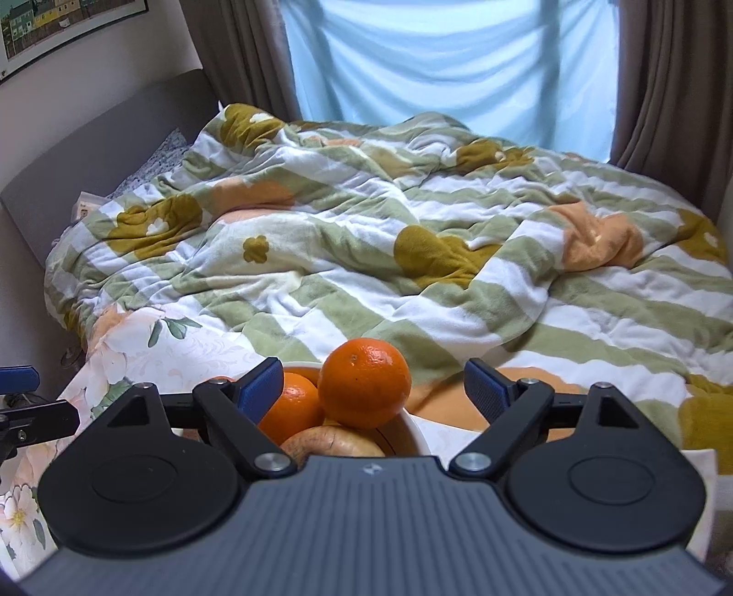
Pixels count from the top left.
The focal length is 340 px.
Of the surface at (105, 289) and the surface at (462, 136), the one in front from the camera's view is the surface at (105, 289).
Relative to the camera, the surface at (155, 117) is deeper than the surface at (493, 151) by 0.224 metres.
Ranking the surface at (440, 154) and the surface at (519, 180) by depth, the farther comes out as the surface at (440, 154).
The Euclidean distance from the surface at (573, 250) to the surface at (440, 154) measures 0.470 metres.
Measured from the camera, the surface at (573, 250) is 0.551 metres away.
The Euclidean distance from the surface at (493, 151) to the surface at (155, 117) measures 1.311 metres.
